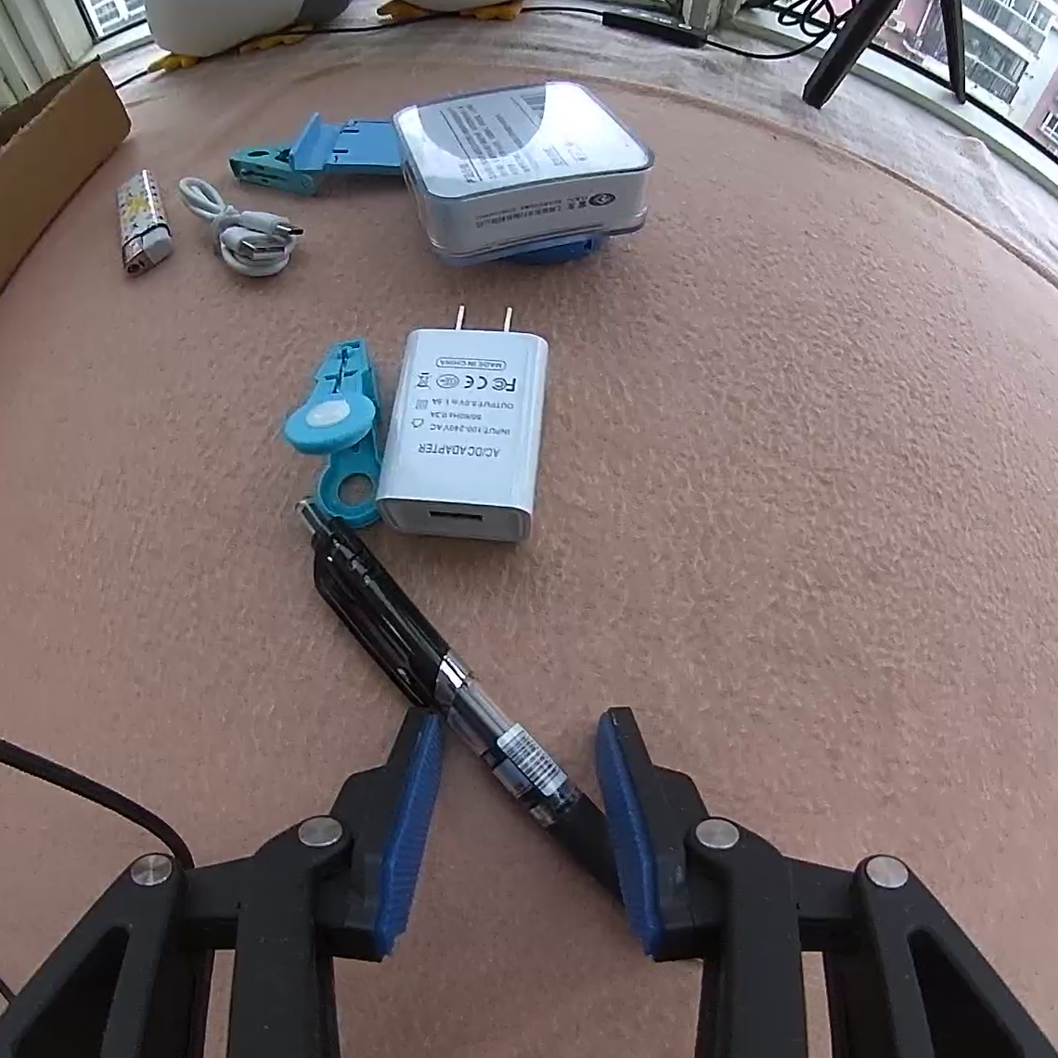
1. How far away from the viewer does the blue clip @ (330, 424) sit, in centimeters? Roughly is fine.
roughly 12 cm
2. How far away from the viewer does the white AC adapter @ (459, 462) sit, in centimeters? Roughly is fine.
roughly 12 cm
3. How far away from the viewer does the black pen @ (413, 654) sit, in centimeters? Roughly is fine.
roughly 13 cm
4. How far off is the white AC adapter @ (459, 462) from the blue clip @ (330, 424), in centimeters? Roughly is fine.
roughly 3 cm
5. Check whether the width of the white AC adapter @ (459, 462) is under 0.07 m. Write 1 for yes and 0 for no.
1
